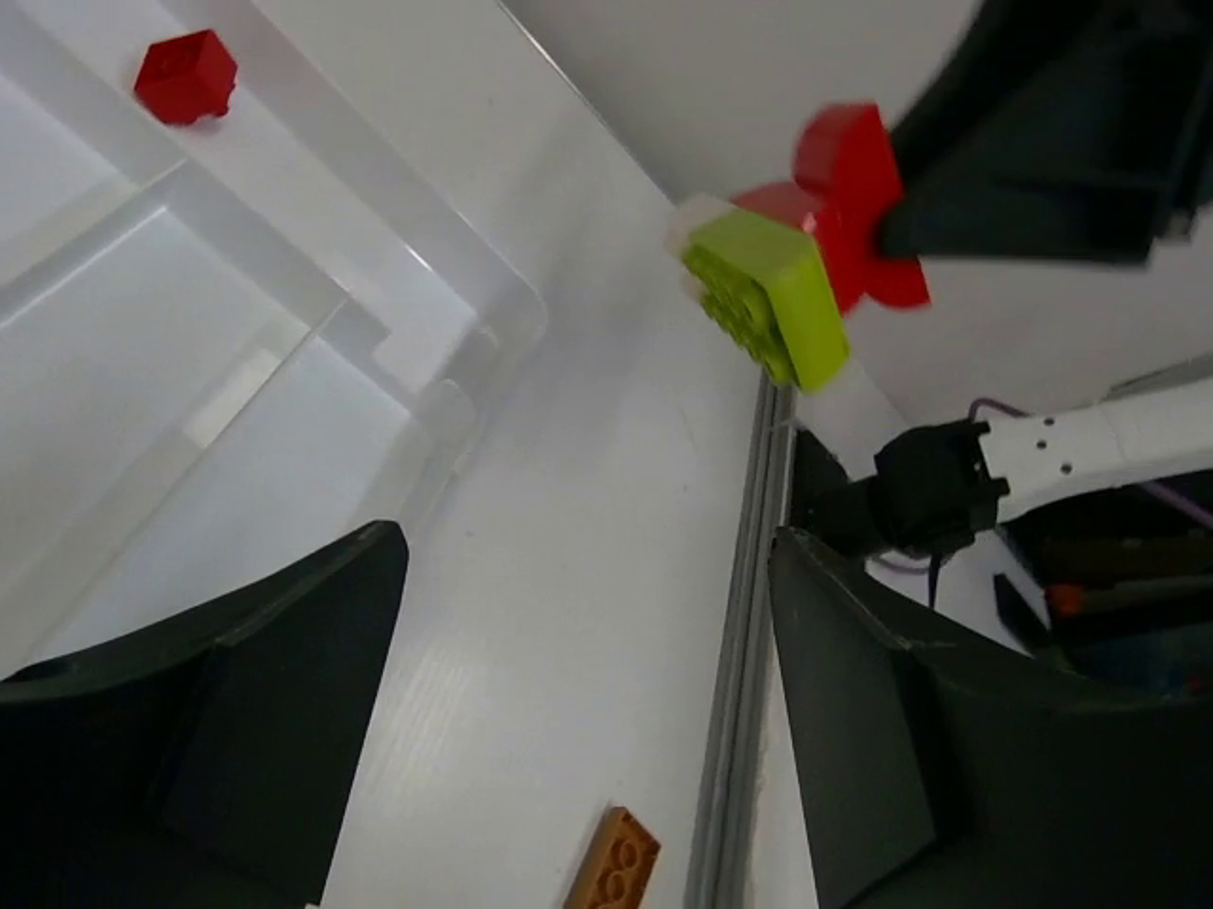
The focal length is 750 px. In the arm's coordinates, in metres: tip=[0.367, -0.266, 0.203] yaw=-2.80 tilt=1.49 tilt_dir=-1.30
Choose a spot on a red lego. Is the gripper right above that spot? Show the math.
Red lego: at (186, 76)
Spot straight below the gripper: (231, 711)
Gap right in the image ≈ -0.101 m
Gap up in the image ≈ 0.239 m
Image right, in the arm's axes = (cos(yaw), sin(yaw)) = (cos(-2.80), sin(-2.80)) = (-0.942, -0.335)
Image up, in the arm's axes = (-sin(yaw), cos(yaw)) = (0.335, -0.942)
Move = gap right × image right + gap up × image up = -0.101 × (-0.942, -0.335) + 0.239 × (0.335, -0.942) = (0.175, -0.191) m
New position = tip + move = (0.367, -0.266) + (0.175, -0.191) = (0.542, -0.457) m
Distance to move = √(0.175² + (-0.191)²) = 0.259 m
Lined up (within 0.02 m)? 0.259 ≥ 0.02, so no
